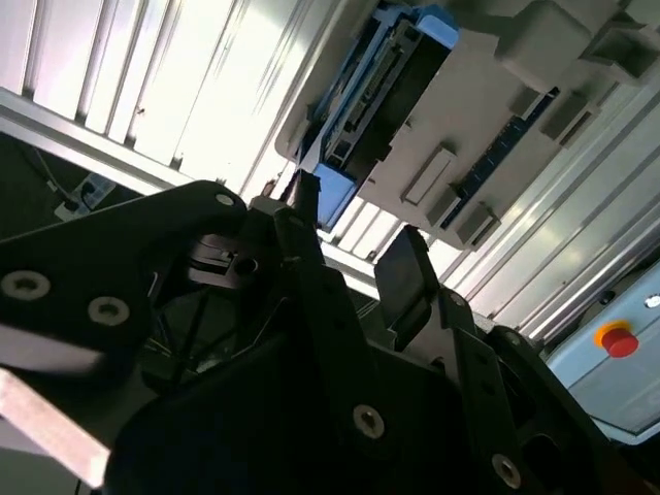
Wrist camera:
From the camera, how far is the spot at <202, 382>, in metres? Approximately 0.068 m
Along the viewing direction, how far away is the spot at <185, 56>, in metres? Approximately 0.307 m
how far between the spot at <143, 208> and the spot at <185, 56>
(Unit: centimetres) Approximately 26.3 cm
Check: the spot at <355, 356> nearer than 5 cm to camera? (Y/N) N
